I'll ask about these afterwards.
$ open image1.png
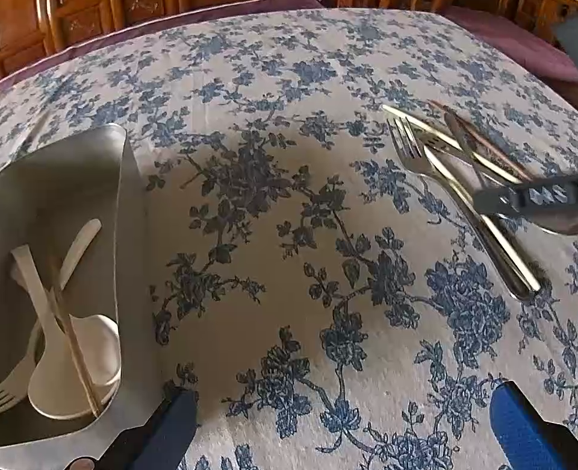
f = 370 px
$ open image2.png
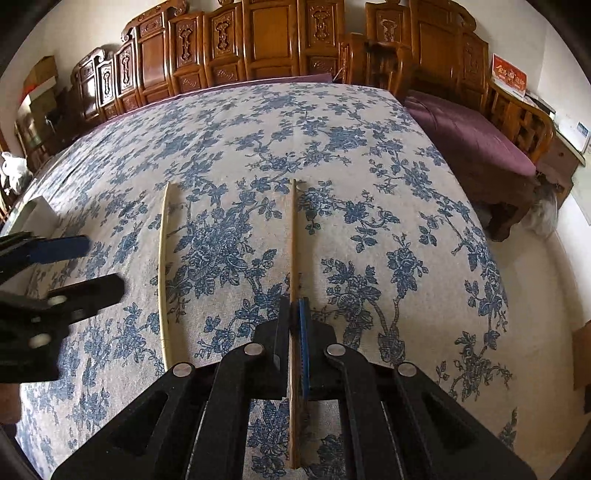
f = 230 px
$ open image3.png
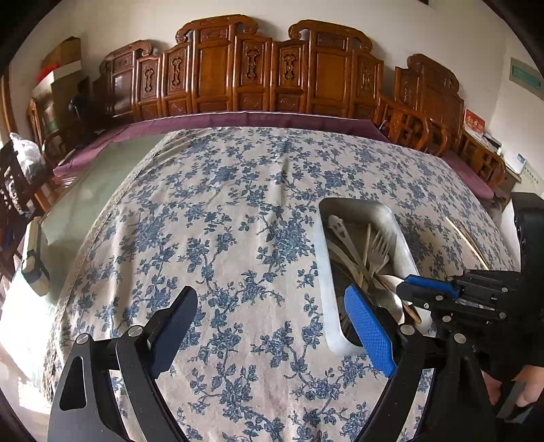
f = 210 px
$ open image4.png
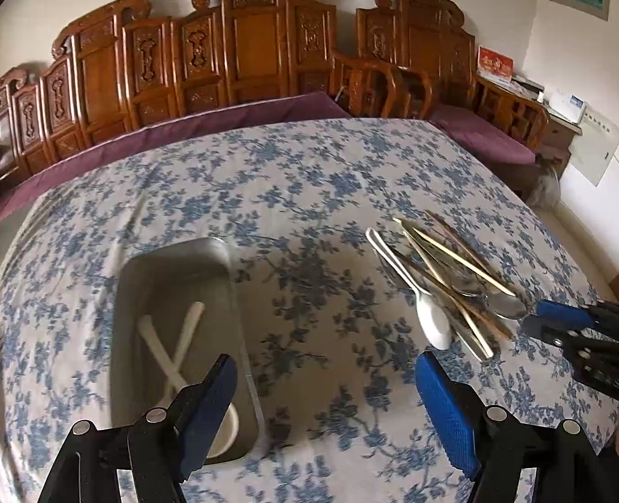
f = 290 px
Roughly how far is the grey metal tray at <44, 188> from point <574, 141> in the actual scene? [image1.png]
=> Approximately 53.0 centimetres
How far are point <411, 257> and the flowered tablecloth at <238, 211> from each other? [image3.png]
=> Approximately 27.3 centimetres
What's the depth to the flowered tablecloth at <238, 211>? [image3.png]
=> Approximately 34.3 centimetres
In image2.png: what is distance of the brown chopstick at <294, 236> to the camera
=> Approximately 15.8 centimetres
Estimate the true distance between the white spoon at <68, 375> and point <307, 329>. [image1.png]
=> Approximately 12.9 centimetres
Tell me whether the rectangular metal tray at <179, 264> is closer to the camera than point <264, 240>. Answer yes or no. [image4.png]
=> Yes
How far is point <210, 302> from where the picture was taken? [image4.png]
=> Approximately 28.6 centimetres
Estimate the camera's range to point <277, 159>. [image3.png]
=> Approximately 46.4 centimetres
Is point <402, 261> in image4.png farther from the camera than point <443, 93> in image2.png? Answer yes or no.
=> No
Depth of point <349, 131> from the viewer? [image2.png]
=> Approximately 25.5 centimetres
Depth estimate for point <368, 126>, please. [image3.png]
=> Approximately 101.5 centimetres
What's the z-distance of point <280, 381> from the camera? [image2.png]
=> Approximately 6.4 centimetres
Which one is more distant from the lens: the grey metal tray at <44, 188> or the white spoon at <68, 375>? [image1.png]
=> The grey metal tray
